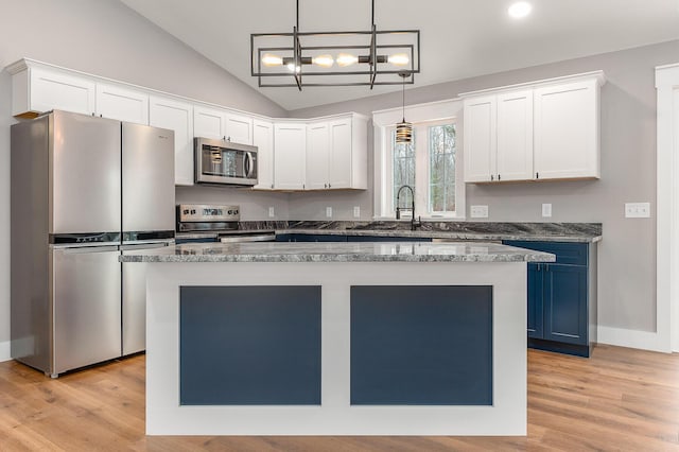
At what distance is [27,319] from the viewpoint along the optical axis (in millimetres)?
3332

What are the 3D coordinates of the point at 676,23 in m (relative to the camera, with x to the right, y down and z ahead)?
(2.57, -1.54, 3.39)

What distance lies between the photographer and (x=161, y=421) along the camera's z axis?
2.23 m

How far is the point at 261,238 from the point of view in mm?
4961

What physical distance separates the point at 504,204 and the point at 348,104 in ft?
7.37

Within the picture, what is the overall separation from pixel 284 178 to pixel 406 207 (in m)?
1.49

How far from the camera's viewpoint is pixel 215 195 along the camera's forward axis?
5031 mm

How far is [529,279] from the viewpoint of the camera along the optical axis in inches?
143

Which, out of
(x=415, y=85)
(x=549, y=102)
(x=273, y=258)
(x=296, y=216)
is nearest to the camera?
(x=273, y=258)

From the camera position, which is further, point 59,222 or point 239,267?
point 59,222

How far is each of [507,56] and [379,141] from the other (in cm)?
164

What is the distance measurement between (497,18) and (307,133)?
2.46m

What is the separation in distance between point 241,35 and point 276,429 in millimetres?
3800

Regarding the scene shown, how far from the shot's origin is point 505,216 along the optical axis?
435 centimetres

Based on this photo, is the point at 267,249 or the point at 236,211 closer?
the point at 267,249

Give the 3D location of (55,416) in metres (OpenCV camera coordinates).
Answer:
(-1.59, 1.07, 2.49)

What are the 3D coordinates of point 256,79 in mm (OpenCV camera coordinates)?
(-979, -1727, 5223)

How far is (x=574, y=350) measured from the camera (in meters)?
3.49

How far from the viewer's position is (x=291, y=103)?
573 cm

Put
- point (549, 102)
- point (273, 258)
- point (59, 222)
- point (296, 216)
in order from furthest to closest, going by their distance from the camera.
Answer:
point (296, 216)
point (549, 102)
point (59, 222)
point (273, 258)

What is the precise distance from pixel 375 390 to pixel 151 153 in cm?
265

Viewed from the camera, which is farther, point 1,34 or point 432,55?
point 432,55

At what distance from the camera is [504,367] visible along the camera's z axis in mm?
2168
